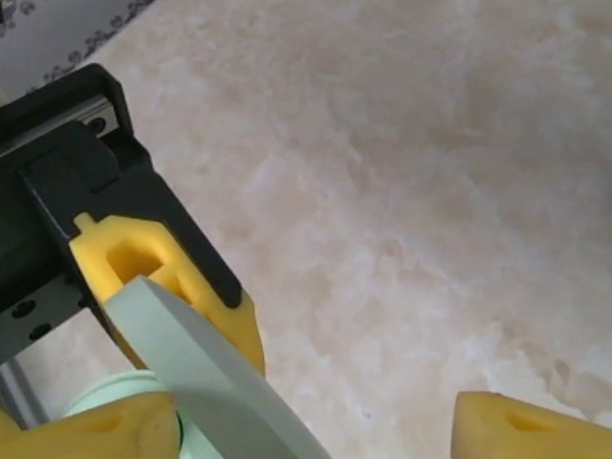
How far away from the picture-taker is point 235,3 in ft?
1.90

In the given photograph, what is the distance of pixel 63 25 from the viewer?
639 millimetres

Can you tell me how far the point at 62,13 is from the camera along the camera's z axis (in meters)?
0.63

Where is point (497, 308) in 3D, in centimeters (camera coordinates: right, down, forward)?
(12.2, 5.0, 39.5)

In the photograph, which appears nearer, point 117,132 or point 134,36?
point 117,132

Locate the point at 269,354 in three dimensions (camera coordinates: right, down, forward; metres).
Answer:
(-0.025, 0.085, 0.429)

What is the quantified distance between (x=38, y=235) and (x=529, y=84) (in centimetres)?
39.1

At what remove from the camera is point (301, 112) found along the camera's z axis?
50.3 cm

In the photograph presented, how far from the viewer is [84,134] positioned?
5.73 inches

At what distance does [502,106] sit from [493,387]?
0.664 feet

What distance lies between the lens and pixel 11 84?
0.64m

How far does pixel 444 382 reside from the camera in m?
0.39

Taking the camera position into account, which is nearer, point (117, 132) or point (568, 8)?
point (117, 132)

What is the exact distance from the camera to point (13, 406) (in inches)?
18.59

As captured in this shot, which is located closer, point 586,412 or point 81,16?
point 586,412

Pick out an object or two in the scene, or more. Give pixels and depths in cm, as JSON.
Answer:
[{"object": "table", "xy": [438, 41], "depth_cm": 49.1}]

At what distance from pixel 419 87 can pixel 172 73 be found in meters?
0.23

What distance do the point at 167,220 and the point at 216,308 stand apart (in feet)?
0.07
